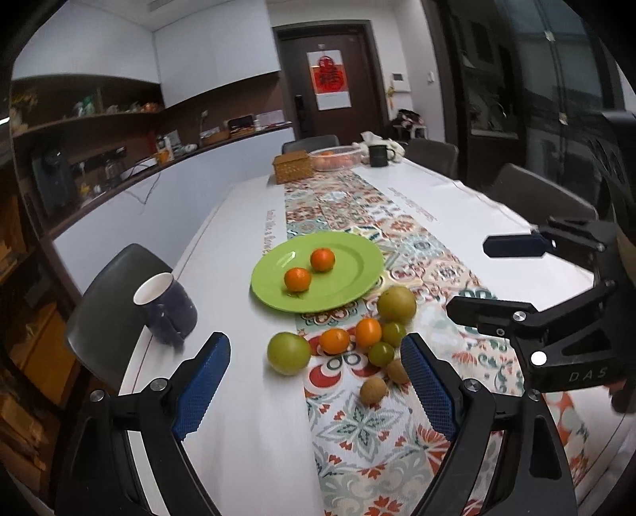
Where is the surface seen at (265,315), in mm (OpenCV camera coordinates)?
(-73, 67, 348)

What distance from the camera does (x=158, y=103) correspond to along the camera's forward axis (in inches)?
58.00

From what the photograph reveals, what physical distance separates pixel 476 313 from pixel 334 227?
1.497ft

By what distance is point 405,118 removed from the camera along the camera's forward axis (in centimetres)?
183.7

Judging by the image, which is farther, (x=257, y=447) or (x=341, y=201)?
(x=341, y=201)

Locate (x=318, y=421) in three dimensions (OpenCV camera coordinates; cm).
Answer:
(0.4, 15.0, 20.9)

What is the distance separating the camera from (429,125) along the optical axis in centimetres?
176.1

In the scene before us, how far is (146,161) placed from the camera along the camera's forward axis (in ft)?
3.436

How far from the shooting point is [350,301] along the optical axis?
31.5 centimetres

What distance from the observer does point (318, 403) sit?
0.226m

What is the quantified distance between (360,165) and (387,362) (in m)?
0.983

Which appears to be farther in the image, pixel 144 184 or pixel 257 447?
pixel 144 184

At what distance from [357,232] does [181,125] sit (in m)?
2.239

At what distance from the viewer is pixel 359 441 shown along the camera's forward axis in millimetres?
184

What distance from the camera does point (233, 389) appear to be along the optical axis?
253 mm

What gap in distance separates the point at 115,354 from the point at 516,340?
1.685 feet

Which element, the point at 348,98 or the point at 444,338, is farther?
the point at 348,98

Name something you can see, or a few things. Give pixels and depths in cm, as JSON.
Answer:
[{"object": "green plate", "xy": [349, 286], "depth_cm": 35.4}, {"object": "long bench", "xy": [246, 437], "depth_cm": 20.1}, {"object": "wicker box", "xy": [293, 168], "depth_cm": 93.6}, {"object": "red poster", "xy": [328, 79], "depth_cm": 187.2}, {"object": "green apple", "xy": [289, 352], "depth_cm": 23.9}, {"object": "dark blue mug", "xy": [167, 308], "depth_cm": 29.8}]
